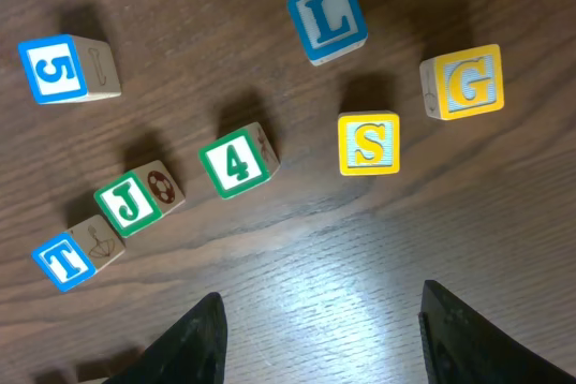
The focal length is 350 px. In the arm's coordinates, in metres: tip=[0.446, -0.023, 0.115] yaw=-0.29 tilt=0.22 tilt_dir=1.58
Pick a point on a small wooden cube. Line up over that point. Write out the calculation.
Small wooden cube: at (241, 163)
Going straight down, the gripper lands at: (327, 203)
Offset right in the image ≈ -0.043 m
Offset up in the image ≈ 0.028 m
Image right, in the arm's axes = (cos(yaw), sin(yaw)) = (cos(-0.29), sin(-0.29)) = (0.958, -0.286)
Image up, in the arm's axes = (-sin(yaw), cos(yaw)) = (0.286, 0.958)
Move = offset right × image right + offset up × image up = -0.043 × (0.958, -0.286) + 0.028 × (0.286, 0.958) = (-0.033, 0.039) m
Target = tip + move = (0.446, -0.023) + (-0.033, 0.039) = (0.413, 0.016) m
Distance to move = √((-0.033)² + 0.039²) = 0.051 m
Lined up before the move (within 0.02 m)? 0.051 ≥ 0.02, so no
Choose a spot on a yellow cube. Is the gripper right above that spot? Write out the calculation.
Yellow cube: at (462, 73)
Going straight down, the gripper lands at: (327, 203)
Offset right in the image ≈ 0.064 m
Offset up in the image ≈ 0.073 m
Image right, in the arm's axes = (cos(yaw), sin(yaw)) = (cos(-0.29), sin(-0.29)) = (0.958, -0.286)
Image up, in the arm's axes = (-sin(yaw), cos(yaw)) = (0.286, 0.958)
Move = offset right × image right + offset up × image up = 0.064 × (0.958, -0.286) + 0.073 × (0.286, 0.958) = (0.082, 0.052) m
Target = tip + move = (0.446, -0.023) + (0.082, 0.052) = (0.528, 0.029) m
Distance to move = √(0.082² + 0.052²) = 0.097 m
Lined up (within 0.02 m)? 0.097 ≥ 0.02, so no
